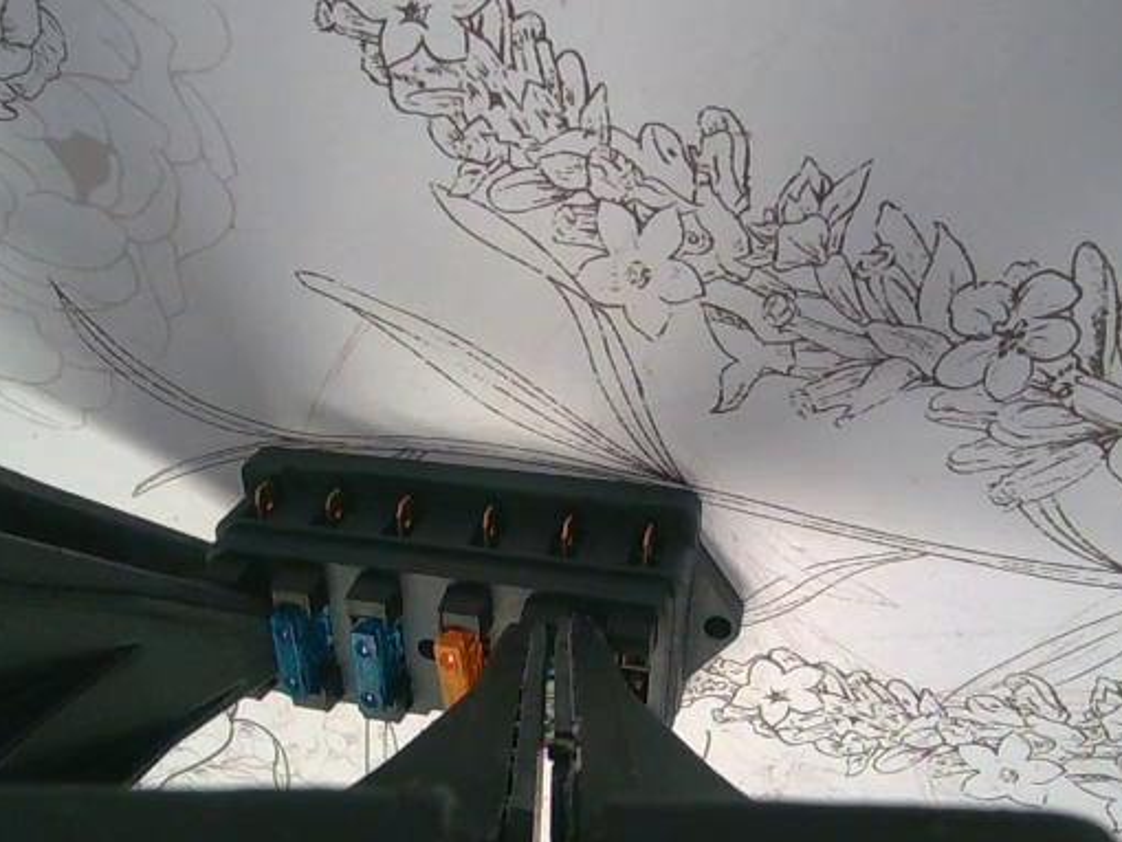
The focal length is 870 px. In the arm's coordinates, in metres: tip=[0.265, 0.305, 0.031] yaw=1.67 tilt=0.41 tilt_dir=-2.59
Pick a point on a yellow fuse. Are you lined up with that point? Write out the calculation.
Yellow fuse: at (458, 649)
Where the gripper would land: (565, 539)
Offset right in the picture ~ -0.014 m
Offset up in the picture ~ -0.005 m
Picture right, in the arm's axes = (cos(yaw), sin(yaw)) = (cos(1.67), sin(1.67)) = (-0.099, 0.995)
Picture up, in the arm's axes = (-sin(yaw), cos(yaw)) = (-0.995, -0.099)
Move = offset right * picture right + offset up * picture up = -0.014 * (-0.099, 0.995) + (-0.005) * (-0.995, -0.099) = (0.006, -0.013) m
New position = tip + move = (0.265, 0.305) + (0.006, -0.013) = (0.271, 0.292) m
Distance to move = sqrt(0.006**2 + (-0.013)**2) = 0.014 m
Lined up (within 0.02 m)? 0.014 < 0.02, so yes
